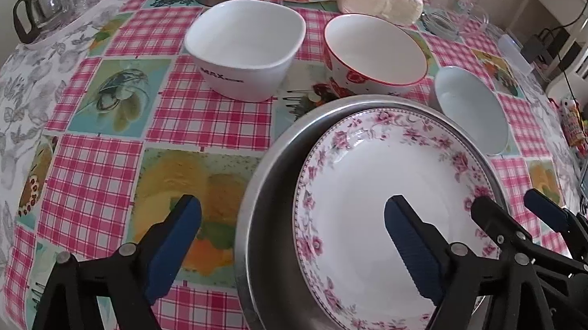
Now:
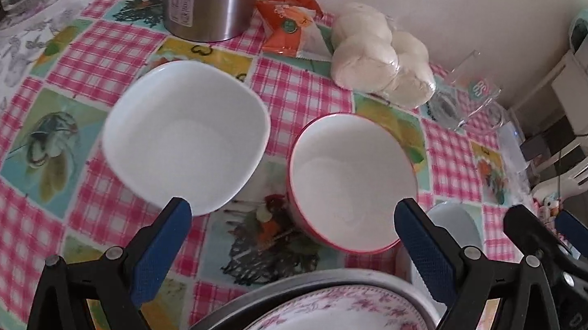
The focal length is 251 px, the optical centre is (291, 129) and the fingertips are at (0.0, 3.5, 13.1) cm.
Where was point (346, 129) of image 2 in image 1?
[362, 22]
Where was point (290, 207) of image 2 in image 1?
[333, 89]
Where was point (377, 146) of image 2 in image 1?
[388, 32]
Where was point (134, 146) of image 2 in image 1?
[211, 52]
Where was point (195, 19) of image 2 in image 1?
out of view
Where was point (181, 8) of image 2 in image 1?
out of view
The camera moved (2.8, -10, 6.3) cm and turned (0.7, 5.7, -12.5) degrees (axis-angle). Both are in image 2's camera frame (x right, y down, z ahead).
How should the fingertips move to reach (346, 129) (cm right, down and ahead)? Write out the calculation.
In image 1: (362, 22)
Lens distortion: too large to triangulate
Depth: about 21.1 cm
Right of the camera = (x - centre x) * depth / focal length = (346 - 291) * 21.1 / 251 = 4.6 cm
Down from the camera = (y - centre y) * depth / focal length = (129 - 129) * 21.1 / 251 = 0.0 cm
From the fingertips = (right, down, depth) - fingertips = (4.6, 0.0, 21.1) - (0.0, 3.5, 13.1) = (4.6, -3.5, 8.0) cm
Between the fingers? no
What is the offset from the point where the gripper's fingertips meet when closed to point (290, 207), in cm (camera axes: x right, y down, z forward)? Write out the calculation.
In image 1: (333, 89)
Lens distortion: small
With the camera's turn undone = (333, 89) rotated by (-0.7, -5.7, 12.5) degrees = (315, 100)
Disparity in y = 100 - 207 = -107 px
Pixels from centre = 100 - 129 = -29 px
Depth = (focal length * move down - pixels from centre * move ahead) / disparity = (251 * (-10) - (-29) * 6.3) / (-107) = (-2510 - (-182.7)) / (-107) = -2327.3 / (-107) = 21.8 cm
Right of the camera: about -0.1 cm
Down from the camera: about 7.0 cm
From the fingertips = (right, down, depth) - fingertips = (-0.1, 7.0, 21.8) - (0.0, 3.5, 13.1) = (-0.1, 3.5, 8.7) cm
Between the fingers? no
